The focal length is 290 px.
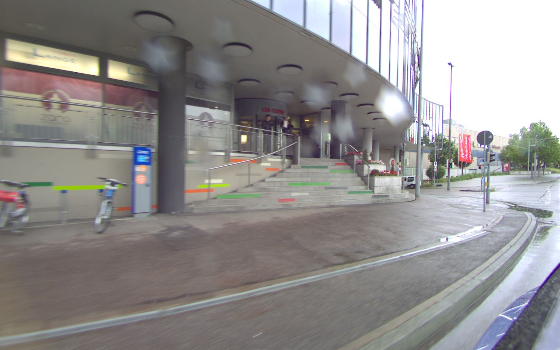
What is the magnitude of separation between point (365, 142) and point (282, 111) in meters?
12.4

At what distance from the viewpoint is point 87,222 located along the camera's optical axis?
6979 millimetres

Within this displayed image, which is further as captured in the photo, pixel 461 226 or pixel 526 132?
pixel 526 132

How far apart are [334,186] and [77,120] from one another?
945 cm

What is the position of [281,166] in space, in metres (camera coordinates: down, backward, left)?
(-0.20, -12.65, -0.20)

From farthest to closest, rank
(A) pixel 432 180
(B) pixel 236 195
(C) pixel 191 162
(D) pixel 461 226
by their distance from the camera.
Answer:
(A) pixel 432 180 → (B) pixel 236 195 → (C) pixel 191 162 → (D) pixel 461 226

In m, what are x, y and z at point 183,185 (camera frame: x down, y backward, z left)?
(0.38, -8.73, 2.78)

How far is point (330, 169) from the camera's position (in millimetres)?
13486

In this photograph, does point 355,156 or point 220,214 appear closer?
point 220,214

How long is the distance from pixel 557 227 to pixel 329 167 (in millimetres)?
8015

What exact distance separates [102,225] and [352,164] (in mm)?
11370

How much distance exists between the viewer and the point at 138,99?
10.3 metres

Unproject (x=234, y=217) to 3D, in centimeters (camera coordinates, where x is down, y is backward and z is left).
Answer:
(124, -817, 119)

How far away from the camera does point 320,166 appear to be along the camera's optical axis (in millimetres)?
13535

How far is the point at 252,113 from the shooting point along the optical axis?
1528 cm

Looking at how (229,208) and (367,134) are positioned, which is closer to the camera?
(229,208)

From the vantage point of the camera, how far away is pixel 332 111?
15.9m

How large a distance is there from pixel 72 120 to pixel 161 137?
3.24 meters

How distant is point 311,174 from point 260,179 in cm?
243

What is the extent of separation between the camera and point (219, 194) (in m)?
9.70

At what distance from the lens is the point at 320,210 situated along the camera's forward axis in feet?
32.1

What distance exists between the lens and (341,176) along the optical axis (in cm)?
1325

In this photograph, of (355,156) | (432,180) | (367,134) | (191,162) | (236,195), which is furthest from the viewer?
(432,180)
